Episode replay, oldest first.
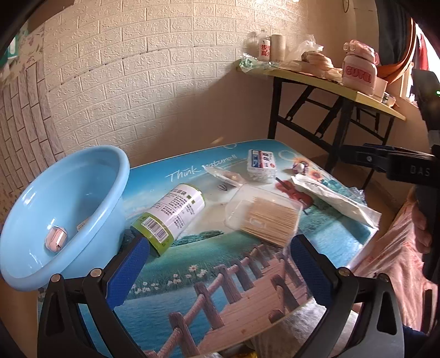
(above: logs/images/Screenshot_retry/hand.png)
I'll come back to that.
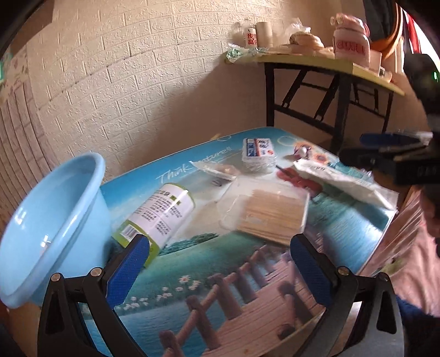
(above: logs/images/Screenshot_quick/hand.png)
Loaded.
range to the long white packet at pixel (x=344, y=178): 0.188m
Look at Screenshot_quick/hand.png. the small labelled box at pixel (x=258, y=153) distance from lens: 0.250m
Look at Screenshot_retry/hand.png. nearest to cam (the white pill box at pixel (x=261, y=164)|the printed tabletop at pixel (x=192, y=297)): The printed tabletop
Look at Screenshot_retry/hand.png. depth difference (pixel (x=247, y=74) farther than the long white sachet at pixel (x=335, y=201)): 0.460m
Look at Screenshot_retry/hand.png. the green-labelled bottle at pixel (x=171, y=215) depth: 0.178m
